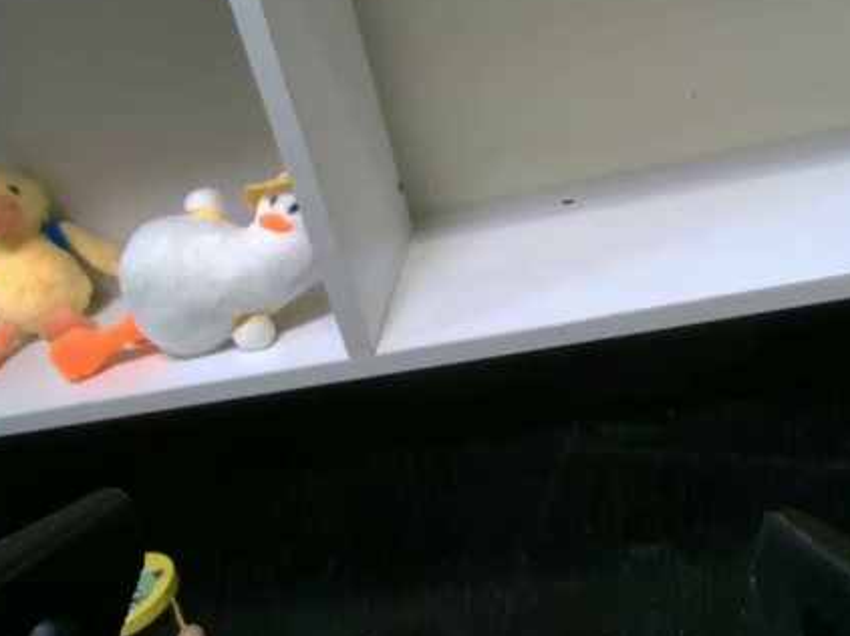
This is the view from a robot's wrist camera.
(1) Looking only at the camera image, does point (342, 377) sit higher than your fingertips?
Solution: Yes.
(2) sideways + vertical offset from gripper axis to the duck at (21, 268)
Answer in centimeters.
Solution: Left by 28.3 cm, down by 10.4 cm.
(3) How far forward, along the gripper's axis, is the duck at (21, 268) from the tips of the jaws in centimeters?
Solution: 30.2 cm.
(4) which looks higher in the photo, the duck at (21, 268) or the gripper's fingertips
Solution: The duck at (21, 268).
